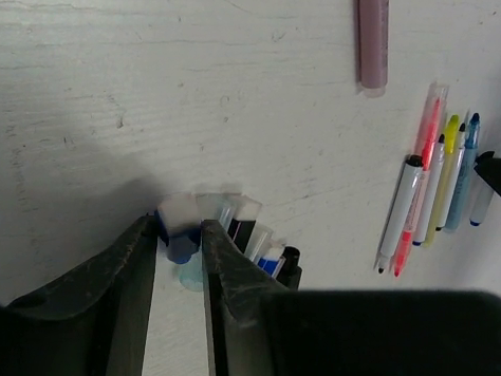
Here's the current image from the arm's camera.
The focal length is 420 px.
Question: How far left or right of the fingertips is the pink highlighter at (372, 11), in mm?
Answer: Right 79 mm.

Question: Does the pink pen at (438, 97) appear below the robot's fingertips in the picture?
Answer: No.

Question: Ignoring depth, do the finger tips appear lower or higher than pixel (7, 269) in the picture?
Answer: Higher.

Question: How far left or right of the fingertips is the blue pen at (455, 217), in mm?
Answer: Right 212 mm.

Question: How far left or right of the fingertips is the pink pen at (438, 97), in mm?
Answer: Right 149 mm.

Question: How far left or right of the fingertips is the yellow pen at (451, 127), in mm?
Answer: Right 173 mm.

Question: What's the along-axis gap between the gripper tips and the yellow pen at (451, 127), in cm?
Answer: About 11.6 cm.

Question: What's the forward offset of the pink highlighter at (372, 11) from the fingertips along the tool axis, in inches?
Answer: About 3.2 in.

